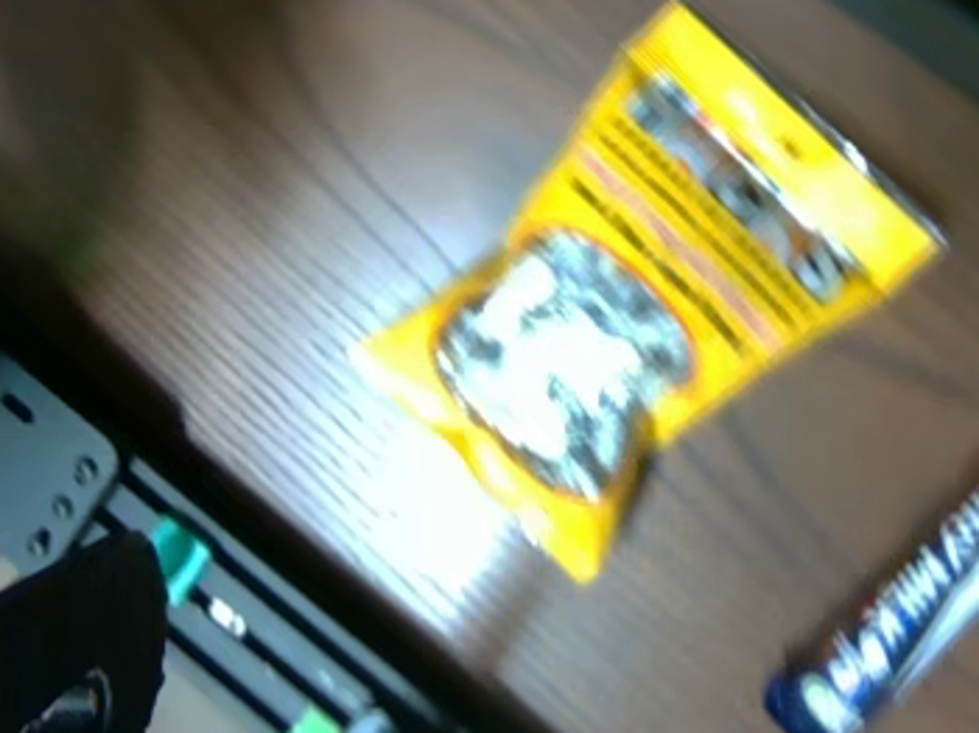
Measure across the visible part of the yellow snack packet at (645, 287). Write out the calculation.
Actual span ≈ 16.4 cm
Edges: (469, 467), (816, 113)
Span in pixels = √((816 − 469)² + (467 − 113)²) = 496 px
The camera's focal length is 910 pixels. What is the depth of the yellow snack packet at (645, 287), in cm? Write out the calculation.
Distance from the camera = focal length × actual span ÷ span in pixels = 910 × 16.4 ÷ 496 = 30.1 cm
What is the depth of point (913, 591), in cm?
28.6
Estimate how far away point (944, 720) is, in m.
0.317
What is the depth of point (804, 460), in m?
0.314
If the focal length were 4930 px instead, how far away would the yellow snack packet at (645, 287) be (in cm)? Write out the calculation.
Distance from the camera = focal length × actual span ÷ span in pixels = 4930 × 16.4 ÷ 496 = 163.0 cm
